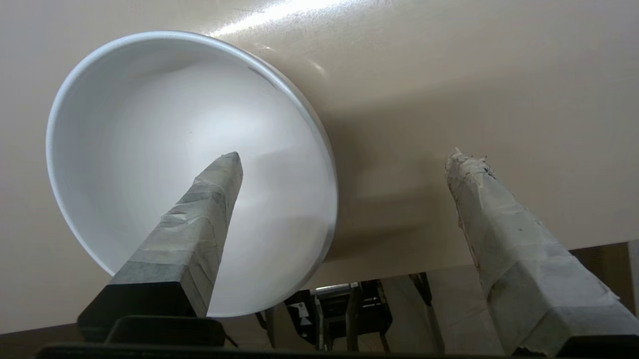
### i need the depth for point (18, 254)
0.206 m

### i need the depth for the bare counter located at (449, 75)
0.149 m

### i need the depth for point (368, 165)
0.169 m

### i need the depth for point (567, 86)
0.145 m

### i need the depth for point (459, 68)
0.147 m

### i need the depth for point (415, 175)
0.168 m

